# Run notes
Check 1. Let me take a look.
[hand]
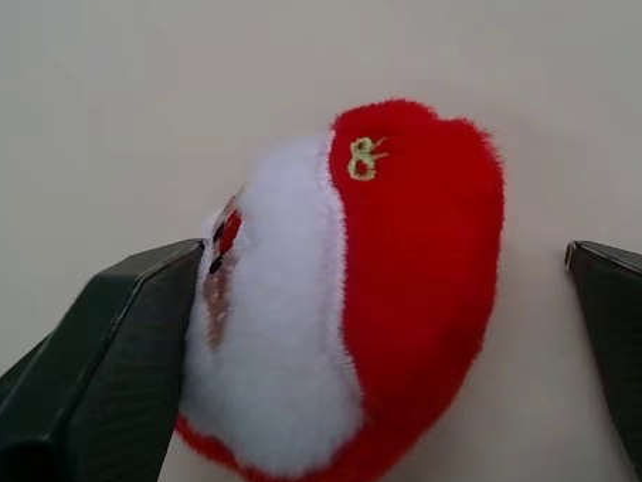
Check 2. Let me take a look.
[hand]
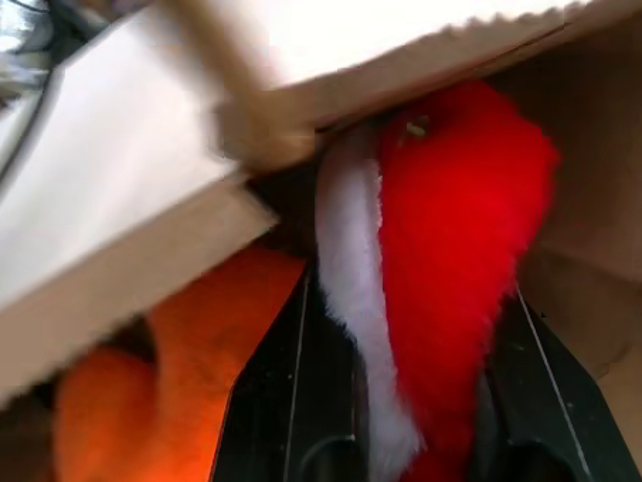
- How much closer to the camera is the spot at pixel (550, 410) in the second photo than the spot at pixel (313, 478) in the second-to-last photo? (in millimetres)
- 23 millimetres
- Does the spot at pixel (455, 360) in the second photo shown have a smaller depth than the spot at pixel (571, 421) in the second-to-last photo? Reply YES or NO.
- YES
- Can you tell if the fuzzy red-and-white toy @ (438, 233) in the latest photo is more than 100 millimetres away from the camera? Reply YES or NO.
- NO
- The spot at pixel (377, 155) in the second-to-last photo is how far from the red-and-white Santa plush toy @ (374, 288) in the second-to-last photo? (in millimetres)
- ~23 millimetres
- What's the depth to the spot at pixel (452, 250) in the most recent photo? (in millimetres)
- ~61 millimetres
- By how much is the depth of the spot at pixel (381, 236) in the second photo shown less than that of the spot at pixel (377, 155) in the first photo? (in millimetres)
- 26 millimetres
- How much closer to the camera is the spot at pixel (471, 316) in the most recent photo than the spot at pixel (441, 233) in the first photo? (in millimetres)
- 21 millimetres
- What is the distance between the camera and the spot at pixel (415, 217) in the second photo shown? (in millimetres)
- ~62 millimetres
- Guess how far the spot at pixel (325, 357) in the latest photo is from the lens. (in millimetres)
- ~62 millimetres
